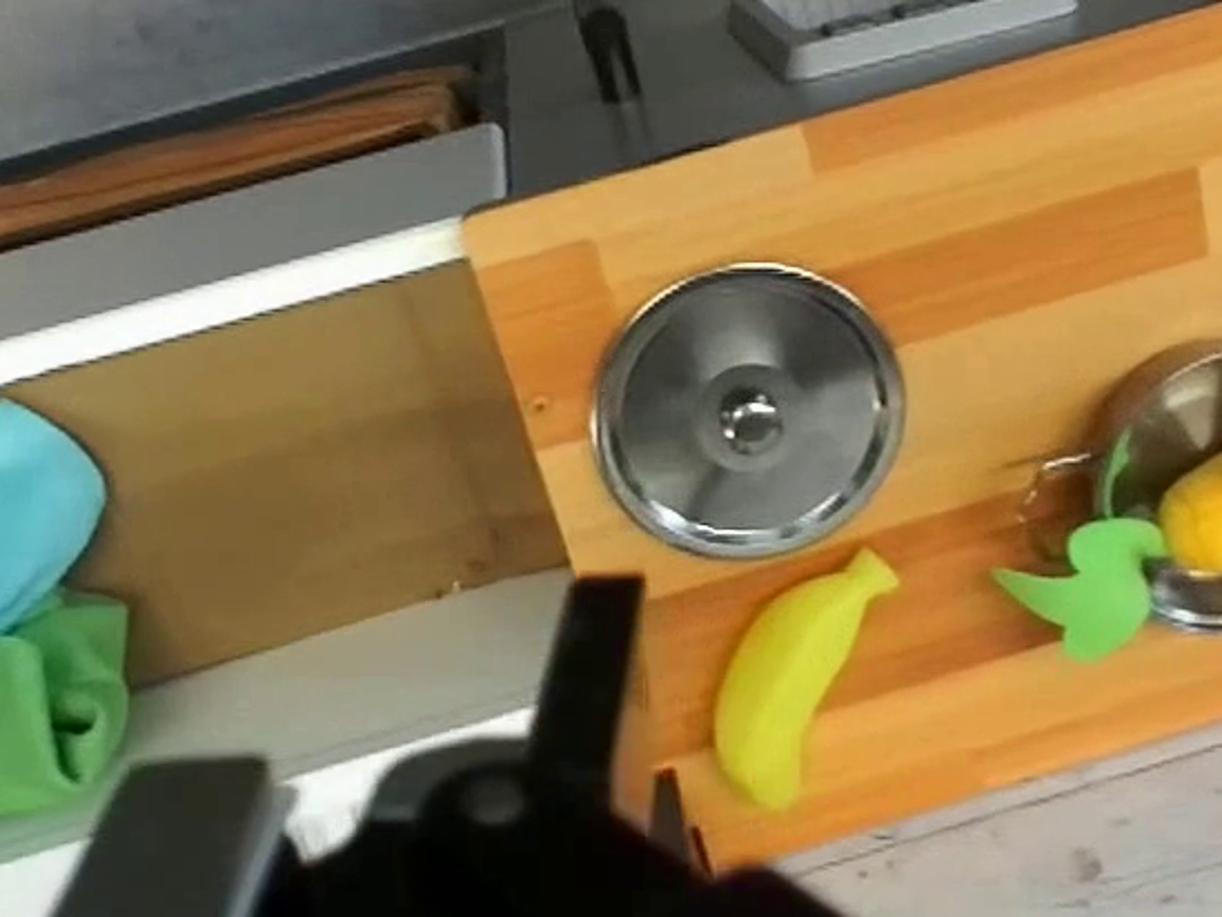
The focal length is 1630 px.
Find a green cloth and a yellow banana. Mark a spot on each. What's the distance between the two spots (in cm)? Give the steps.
Green cloth: at (34, 735), depth ≈ 49.9 cm
Yellow banana: at (793, 688), depth ≈ 52.8 cm
Difference across the image ≈ 23.1 cm
Depth difference = 52.8 − 49.9 = 2.9 cm
Total distance = √(difference across the image² + depth difference²) = √(23.1² + 2.9²) = 23.3 cm
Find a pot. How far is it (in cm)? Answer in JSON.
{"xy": [1209, 410], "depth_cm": 52.6}
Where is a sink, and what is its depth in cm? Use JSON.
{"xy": [292, 470], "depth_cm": 59.4}
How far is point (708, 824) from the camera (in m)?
0.567
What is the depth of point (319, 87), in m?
0.952
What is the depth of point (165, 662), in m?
0.611
